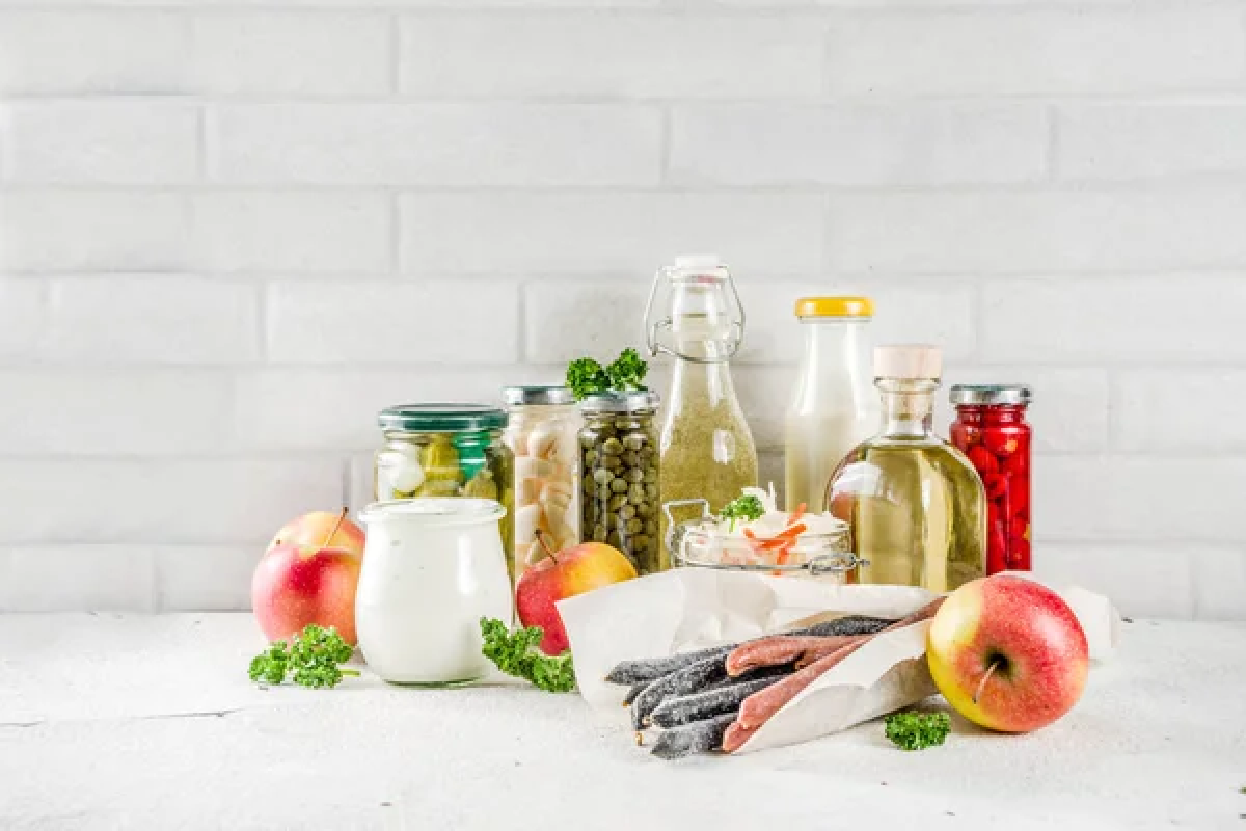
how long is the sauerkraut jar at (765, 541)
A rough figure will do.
10 centimeters
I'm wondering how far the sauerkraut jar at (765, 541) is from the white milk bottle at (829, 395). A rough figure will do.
15 centimeters
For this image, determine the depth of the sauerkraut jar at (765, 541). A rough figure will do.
113 centimeters
